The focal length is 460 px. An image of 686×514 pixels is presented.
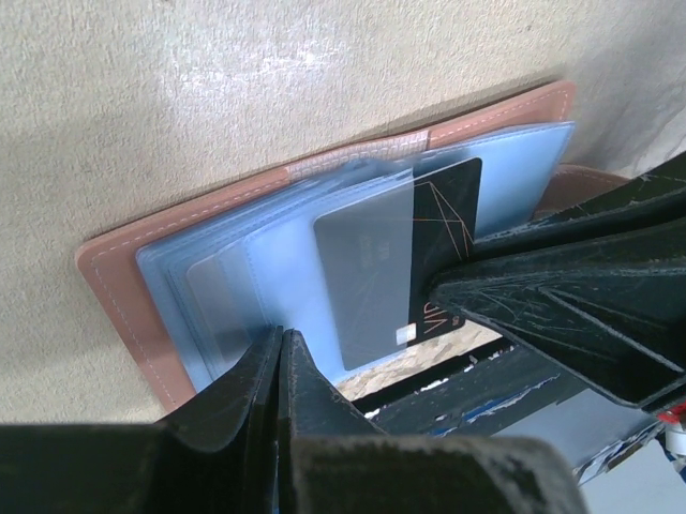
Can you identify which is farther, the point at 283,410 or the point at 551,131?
the point at 551,131

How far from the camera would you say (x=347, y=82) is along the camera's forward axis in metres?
0.120

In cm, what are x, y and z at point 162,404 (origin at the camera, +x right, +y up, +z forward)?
(-6.3, -5.1, 15.5)

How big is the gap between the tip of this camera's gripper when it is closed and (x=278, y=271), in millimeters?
24

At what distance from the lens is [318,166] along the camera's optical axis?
0.131 metres

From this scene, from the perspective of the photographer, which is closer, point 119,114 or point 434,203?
point 119,114

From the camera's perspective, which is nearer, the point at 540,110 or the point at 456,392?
the point at 540,110

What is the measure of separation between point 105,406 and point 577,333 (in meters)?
0.162

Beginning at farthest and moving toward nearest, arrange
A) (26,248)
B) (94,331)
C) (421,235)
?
(421,235) > (94,331) > (26,248)

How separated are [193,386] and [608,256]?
136 mm

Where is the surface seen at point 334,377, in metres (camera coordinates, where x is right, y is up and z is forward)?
(-0.004, -0.047, 0.181)

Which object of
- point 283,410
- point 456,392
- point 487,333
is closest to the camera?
point 283,410

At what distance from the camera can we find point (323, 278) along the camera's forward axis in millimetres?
146

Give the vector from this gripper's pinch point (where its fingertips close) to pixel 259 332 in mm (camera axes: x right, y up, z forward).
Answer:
(-7, 1, 0)

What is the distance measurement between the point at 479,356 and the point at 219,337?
18.0cm

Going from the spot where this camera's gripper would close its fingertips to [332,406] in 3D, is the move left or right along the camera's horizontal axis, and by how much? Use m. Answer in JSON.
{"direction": "right", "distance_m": 0.018}

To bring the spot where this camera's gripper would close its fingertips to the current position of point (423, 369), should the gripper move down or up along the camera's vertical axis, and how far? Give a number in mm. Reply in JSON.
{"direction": "down", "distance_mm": 35}

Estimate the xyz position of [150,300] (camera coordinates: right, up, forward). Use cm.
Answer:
(-5.4, -1.2, 12.5)

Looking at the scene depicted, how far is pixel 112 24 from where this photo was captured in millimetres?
85

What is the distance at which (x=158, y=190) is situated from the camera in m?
0.111

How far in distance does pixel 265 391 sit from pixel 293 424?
0.020m

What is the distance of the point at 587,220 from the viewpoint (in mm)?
153

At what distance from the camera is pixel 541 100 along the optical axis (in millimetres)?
158

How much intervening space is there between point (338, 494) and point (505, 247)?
0.479ft

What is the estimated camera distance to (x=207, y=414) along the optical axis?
3.02 inches

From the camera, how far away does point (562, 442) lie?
501mm

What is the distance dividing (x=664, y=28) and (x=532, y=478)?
19.7cm
